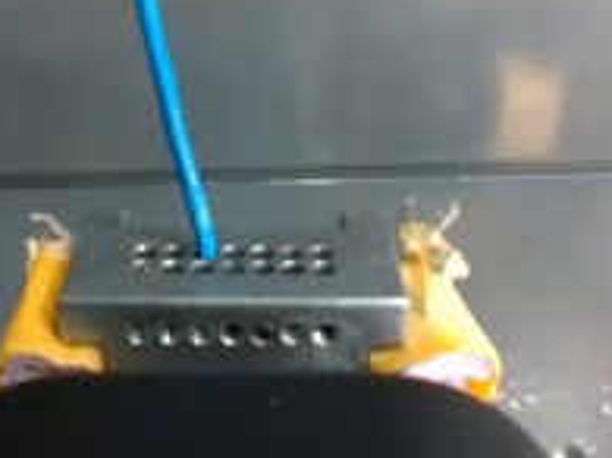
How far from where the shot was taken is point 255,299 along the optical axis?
12.0 cm

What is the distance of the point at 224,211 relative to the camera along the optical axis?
0.744 ft

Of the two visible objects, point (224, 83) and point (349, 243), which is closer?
point (349, 243)

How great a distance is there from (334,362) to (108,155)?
0.406 ft

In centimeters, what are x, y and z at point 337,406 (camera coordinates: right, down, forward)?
(0.3, 1.6, 8.5)

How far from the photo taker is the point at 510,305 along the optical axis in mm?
216

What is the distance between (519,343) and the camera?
8.61 inches

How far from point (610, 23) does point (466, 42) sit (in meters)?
0.03

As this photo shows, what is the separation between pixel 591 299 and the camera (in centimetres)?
21.1

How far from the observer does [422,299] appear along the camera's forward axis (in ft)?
0.43

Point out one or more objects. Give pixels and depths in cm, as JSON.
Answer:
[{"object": "grey pin-holed metal connector", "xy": [233, 290], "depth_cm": 12.2}]

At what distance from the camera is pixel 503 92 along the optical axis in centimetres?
20.1

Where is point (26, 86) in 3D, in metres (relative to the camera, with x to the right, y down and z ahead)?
(-0.070, -0.036, 0.229)

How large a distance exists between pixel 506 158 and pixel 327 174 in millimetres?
40

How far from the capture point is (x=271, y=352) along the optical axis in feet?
0.40

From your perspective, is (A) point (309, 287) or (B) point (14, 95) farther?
(B) point (14, 95)

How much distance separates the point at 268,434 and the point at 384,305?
0.139ft

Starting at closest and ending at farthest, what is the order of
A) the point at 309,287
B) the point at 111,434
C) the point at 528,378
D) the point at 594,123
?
the point at 111,434 → the point at 309,287 → the point at 594,123 → the point at 528,378
